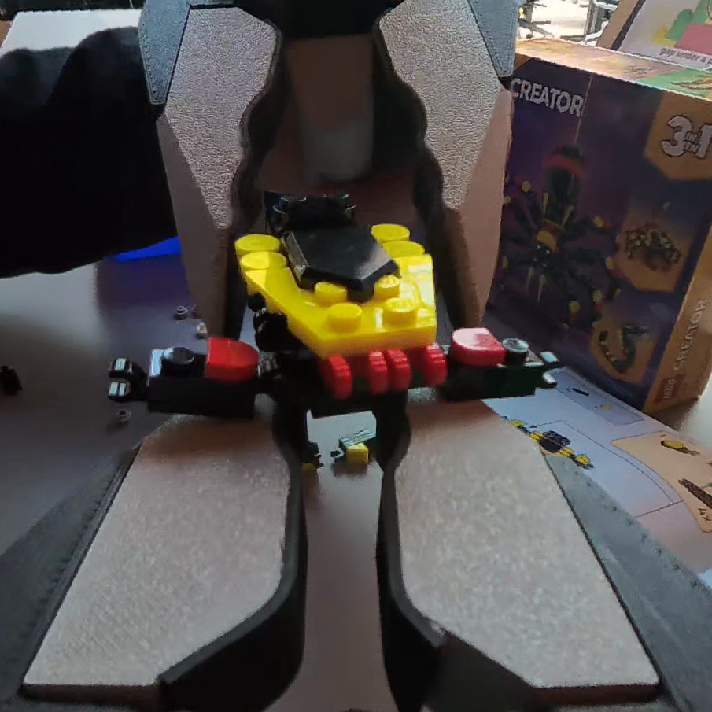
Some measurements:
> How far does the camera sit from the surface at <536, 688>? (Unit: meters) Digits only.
0.062
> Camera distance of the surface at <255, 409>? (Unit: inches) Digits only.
4.1
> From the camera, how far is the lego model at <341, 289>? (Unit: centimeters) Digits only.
9.6
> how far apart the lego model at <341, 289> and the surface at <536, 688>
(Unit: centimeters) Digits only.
5.8
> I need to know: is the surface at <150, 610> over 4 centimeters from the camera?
Yes.
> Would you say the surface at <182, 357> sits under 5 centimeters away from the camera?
No.
